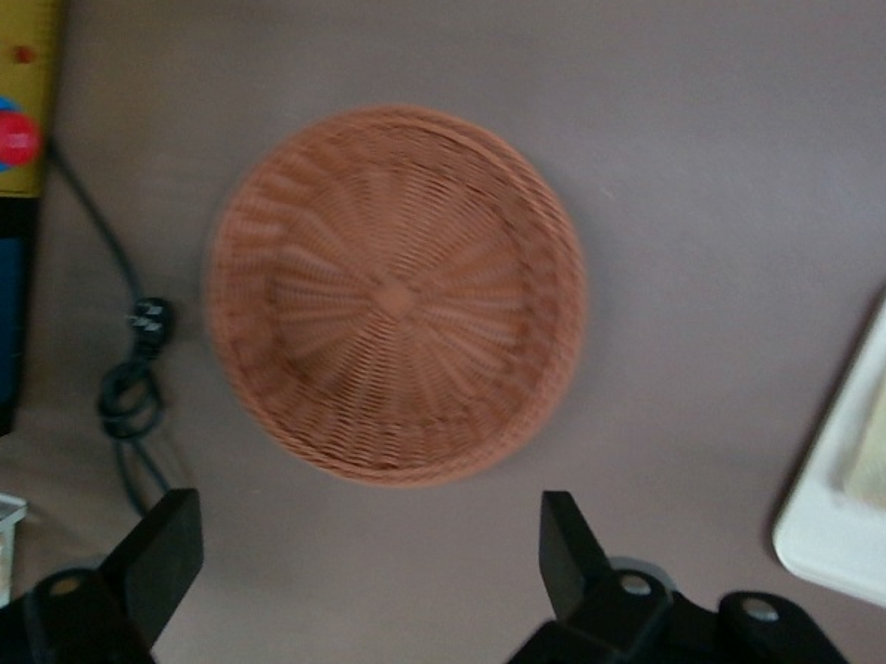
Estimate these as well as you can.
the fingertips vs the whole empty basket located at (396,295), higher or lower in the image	lower
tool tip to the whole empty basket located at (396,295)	0.325 m
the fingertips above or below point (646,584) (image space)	above
